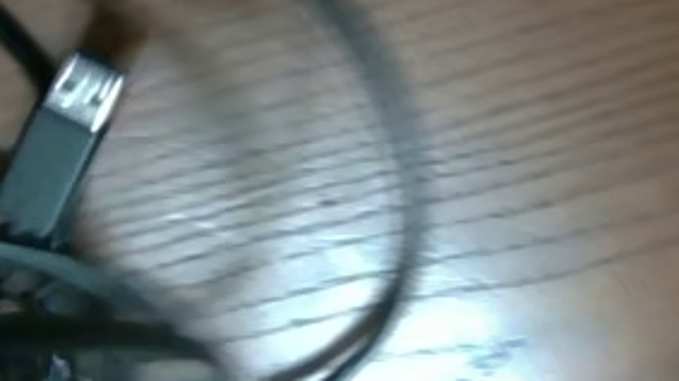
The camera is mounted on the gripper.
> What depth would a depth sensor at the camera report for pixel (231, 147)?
7.2 inches.
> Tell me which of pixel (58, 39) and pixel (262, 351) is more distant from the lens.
I'd go with pixel (262, 351).
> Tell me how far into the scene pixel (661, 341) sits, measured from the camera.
I'd say 8.0 inches.
